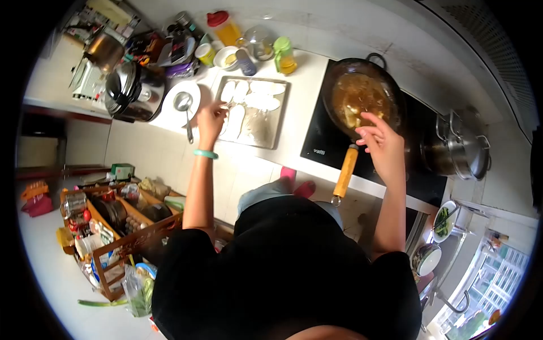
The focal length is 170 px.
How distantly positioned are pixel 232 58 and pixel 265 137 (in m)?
0.390

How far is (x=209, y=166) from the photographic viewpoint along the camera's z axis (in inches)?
15.54

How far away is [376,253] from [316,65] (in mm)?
704

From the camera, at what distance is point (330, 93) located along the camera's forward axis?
0.535 m

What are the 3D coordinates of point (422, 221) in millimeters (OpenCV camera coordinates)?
(754, 272, 655)

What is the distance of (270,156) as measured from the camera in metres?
0.658

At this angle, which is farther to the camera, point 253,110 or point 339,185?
point 253,110

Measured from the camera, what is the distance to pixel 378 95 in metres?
0.527

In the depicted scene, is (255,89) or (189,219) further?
(255,89)

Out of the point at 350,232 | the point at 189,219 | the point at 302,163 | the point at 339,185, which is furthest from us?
the point at 350,232

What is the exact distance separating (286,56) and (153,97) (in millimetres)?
674

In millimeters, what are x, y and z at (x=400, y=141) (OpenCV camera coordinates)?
(214, -50, 250)

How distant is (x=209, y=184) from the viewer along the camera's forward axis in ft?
1.308

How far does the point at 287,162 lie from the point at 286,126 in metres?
0.138

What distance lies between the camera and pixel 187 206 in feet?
1.204

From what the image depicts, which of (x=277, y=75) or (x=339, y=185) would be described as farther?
(x=277, y=75)

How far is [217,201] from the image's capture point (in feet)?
4.993

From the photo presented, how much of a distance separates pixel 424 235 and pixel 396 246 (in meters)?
0.568

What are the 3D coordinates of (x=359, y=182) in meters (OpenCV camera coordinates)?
(0.312, 0.048, 0.630)

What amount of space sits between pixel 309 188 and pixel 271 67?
94.3 centimetres

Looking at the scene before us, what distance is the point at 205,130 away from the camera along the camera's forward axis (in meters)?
0.386

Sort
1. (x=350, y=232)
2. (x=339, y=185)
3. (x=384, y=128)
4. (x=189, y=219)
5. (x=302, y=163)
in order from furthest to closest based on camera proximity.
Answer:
(x=350, y=232) > (x=302, y=163) > (x=339, y=185) > (x=189, y=219) > (x=384, y=128)

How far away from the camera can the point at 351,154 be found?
0.448m
